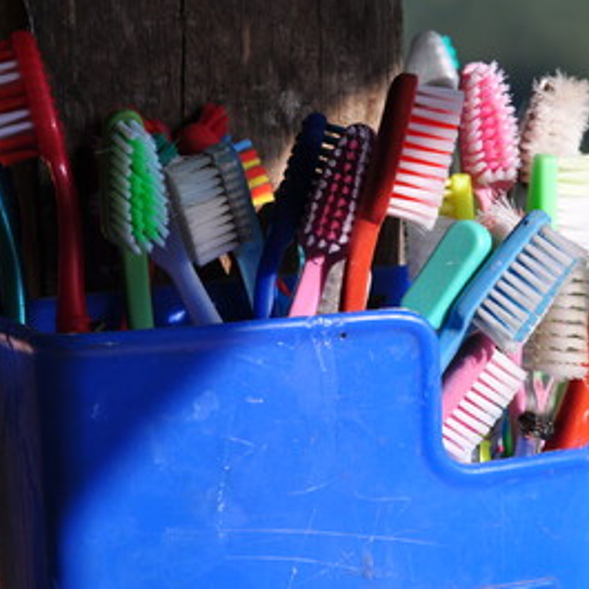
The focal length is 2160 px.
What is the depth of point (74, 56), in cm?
49.2
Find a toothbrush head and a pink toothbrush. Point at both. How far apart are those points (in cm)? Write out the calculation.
Toothbrush head: pixel (412, 152), depth ≈ 47.1 cm
Pink toothbrush: pixel (487, 132), depth ≈ 51.4 cm
Offset across the image ≈ 2.0 cm
Depth offset = 51.4 − 47.1 = 4.3 cm
Straight-line distance = √(offset across the image² + depth offset²) = √(2.0² + 4.3²) = 4.7 cm
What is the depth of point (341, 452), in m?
0.457
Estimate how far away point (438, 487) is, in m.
0.466
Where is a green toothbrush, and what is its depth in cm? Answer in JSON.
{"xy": [134, 207], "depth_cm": 46.2}
